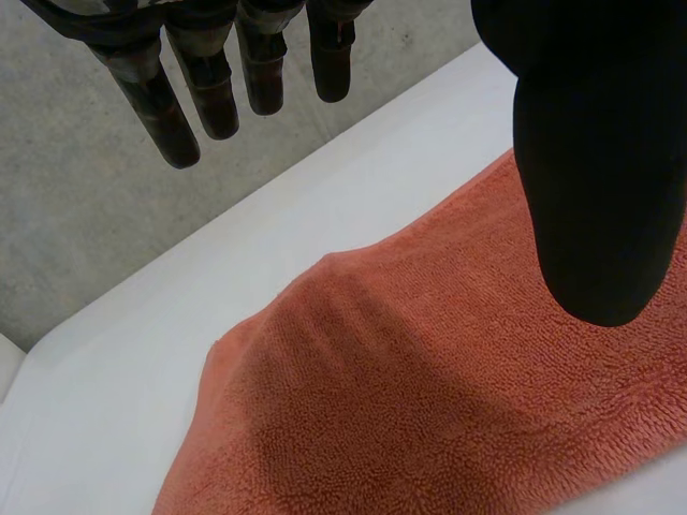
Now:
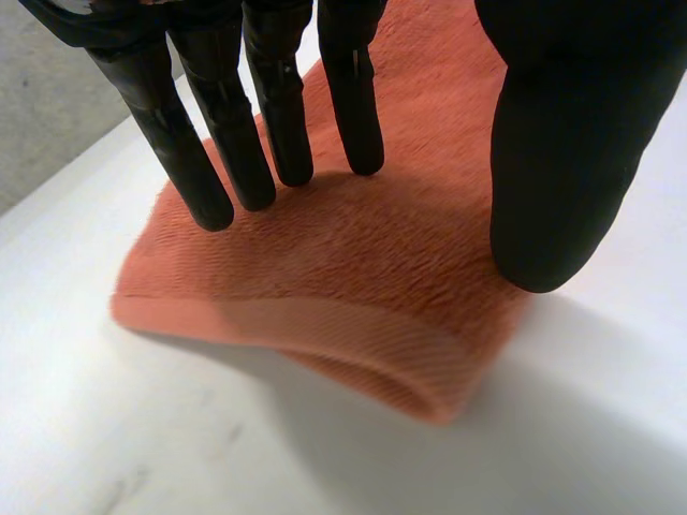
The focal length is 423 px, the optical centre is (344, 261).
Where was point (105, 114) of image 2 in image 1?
[244, 183]
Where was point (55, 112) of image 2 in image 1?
[206, 179]
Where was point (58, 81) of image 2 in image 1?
[214, 154]
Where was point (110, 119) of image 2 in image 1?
[246, 188]
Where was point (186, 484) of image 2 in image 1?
out of view
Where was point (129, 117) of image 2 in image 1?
[264, 186]
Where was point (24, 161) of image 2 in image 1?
[175, 218]
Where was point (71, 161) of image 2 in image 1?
[210, 220]
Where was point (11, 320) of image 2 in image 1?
[176, 367]
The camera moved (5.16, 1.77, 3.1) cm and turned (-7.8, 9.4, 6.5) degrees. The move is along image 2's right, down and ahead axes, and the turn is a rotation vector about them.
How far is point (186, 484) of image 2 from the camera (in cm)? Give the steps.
Match in image 1: out of view, so can't triangulate
Depth by eye ≈ 14.7 cm
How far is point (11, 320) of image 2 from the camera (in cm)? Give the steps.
Match in image 1: (176, 367)
Lens distortion: small
Without the rotation = (176, 367) rotated by (7.8, -9.4, -6.5) degrees = (107, 337)
Parallax in x = 107 - 11 = 96 px
Pixels from centre = 107 - 344 = -237 px
Depth = (focal length · move right - pixels from centre · move ahead) / parallax = (423 · 5.16 - (-237) · 3.1) / 96 = (2182.68 - (-734.7)) / 96 = 2917.38 / 96 = 30.4 cm
